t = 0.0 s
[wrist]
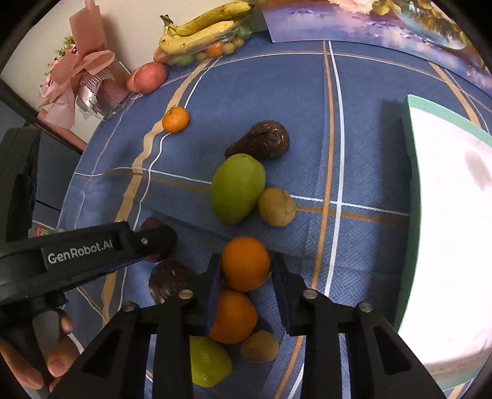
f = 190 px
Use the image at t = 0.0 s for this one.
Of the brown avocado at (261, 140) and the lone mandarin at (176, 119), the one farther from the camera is the lone mandarin.
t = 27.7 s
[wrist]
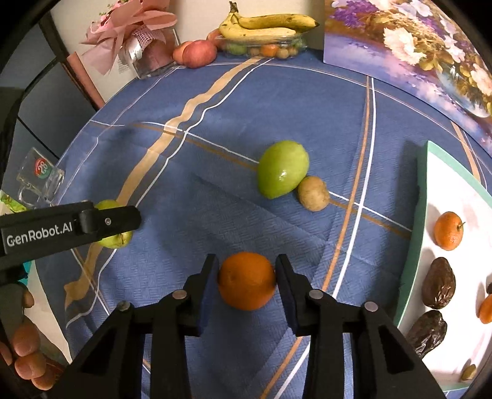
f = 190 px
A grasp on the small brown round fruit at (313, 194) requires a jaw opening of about twenty-six millimetres.
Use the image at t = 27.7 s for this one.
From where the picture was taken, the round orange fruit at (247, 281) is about one hundred one millimetres away.
